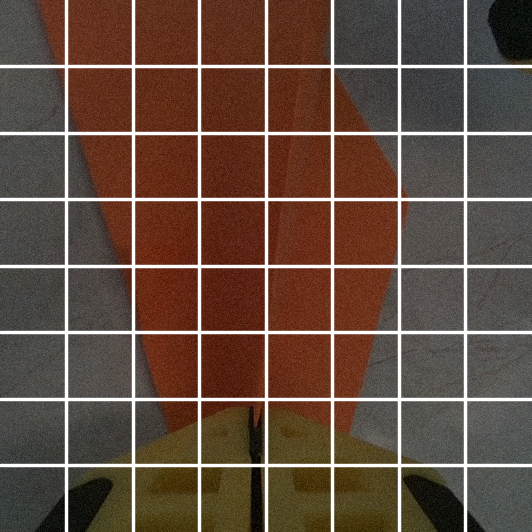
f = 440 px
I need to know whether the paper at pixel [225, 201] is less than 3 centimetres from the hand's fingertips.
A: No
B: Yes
A

